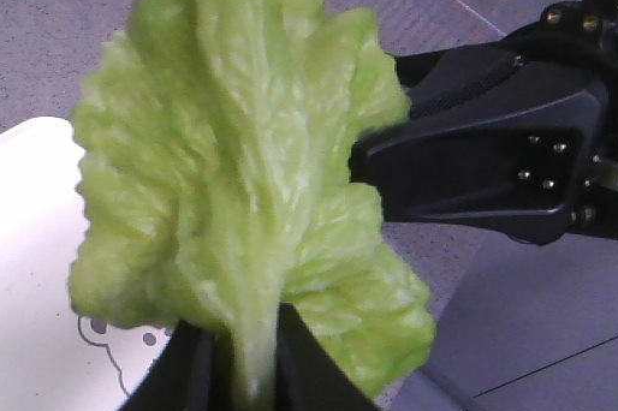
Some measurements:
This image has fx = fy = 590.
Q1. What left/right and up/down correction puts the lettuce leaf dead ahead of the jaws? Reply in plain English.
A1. I'd say 0.2 cm left and 4.4 cm up.

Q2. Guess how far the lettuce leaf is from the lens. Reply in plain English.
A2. Roughly 11.8 cm.

